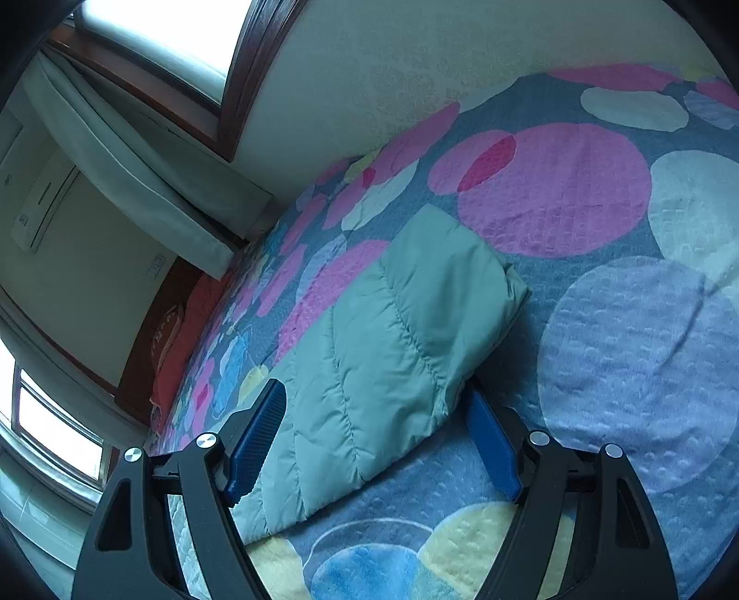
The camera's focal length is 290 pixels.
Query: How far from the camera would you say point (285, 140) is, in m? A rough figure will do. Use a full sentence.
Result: The estimated depth of point (285, 140) from the camera is 0.53m.
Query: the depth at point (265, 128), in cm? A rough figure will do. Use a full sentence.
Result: The z-distance from the camera to point (265, 128) is 51cm.
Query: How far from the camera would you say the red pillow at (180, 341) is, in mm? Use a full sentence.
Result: The camera is separated from the red pillow at (180, 341) by 1178mm.
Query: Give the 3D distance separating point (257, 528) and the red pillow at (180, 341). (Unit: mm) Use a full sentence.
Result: As the crow flies, point (257, 528) to the red pillow at (180, 341) is 1370mm.
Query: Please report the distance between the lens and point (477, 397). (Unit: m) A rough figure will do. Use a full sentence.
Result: The camera sees point (477, 397) at a depth of 0.09m.
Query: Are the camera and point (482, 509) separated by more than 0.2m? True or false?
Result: False.
